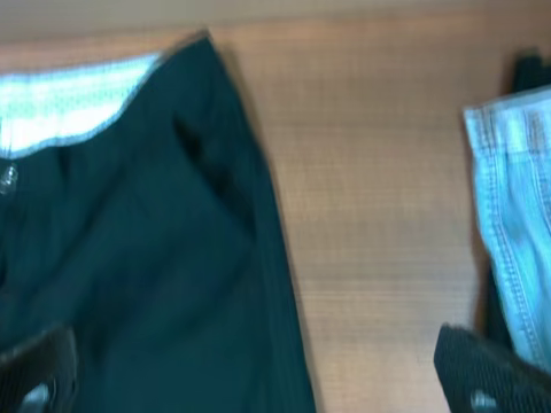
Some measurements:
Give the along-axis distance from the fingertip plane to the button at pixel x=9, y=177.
Approximately 234 millimetres.
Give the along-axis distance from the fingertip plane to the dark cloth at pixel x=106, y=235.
Approximately 198 millimetres.
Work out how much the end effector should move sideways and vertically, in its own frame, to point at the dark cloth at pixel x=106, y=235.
Go 134 millimetres to the left and 81 millimetres down.
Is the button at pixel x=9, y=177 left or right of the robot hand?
Left, no doubt.
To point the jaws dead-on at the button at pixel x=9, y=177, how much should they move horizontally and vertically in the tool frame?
Aligning the claw with the button at pixel x=9, y=177 in the gripper's frame takes 228 millimetres to the left and 42 millimetres down.
